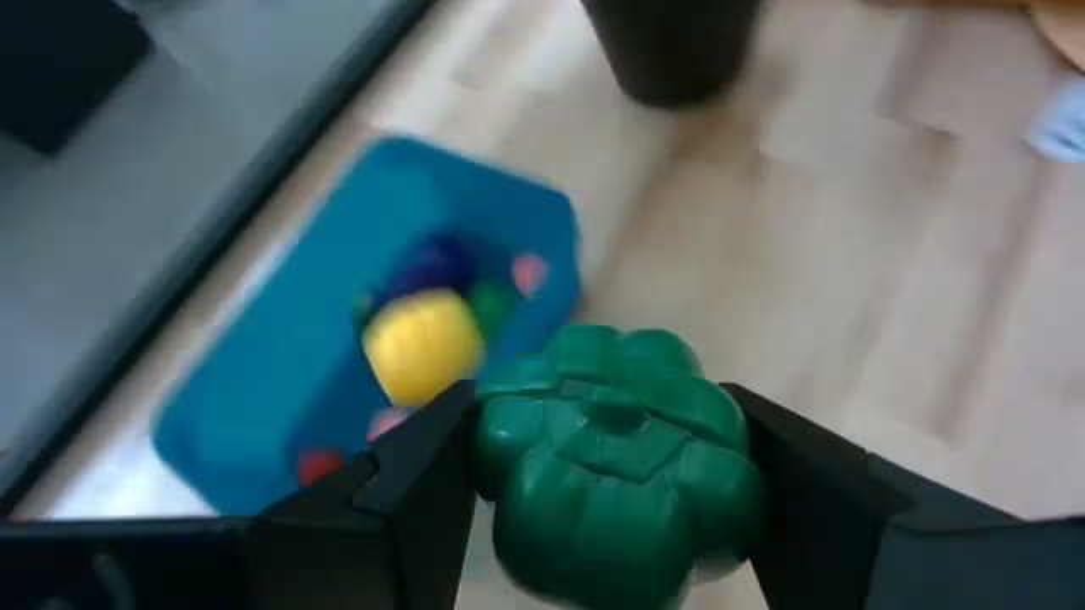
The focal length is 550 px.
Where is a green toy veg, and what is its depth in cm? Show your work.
Location: (614, 461)
Edges: (477, 467), (758, 467)
Size in the image = 758 - 477 = 281 px
Actual size ≈ 4.3 cm
Depth = focal length · actual size / size in the image = 550 · 4.3 / 281 = 8.4 cm
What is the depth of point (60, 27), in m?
1.773
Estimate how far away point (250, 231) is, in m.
0.382
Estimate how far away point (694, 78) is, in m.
0.314
